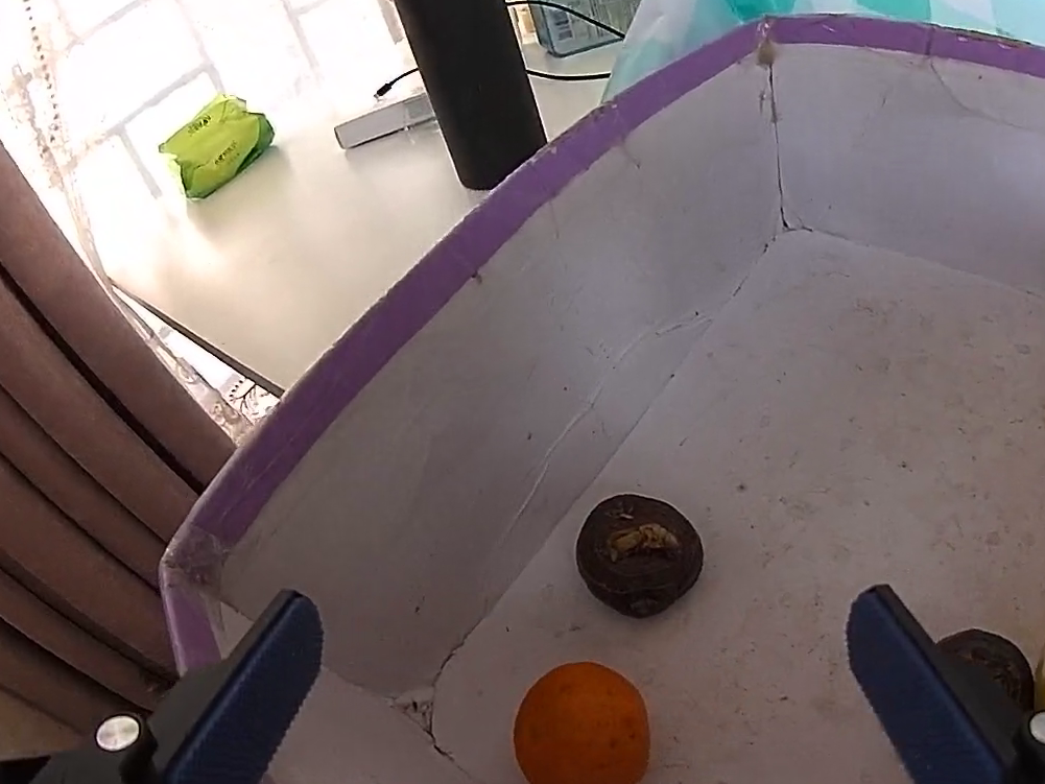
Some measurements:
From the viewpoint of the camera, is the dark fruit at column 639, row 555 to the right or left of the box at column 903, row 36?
left

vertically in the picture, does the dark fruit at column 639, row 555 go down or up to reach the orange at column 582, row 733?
down

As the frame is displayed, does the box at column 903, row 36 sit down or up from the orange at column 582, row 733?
up

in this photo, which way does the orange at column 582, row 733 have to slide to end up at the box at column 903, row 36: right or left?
right

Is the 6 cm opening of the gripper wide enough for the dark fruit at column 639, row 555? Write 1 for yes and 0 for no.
1

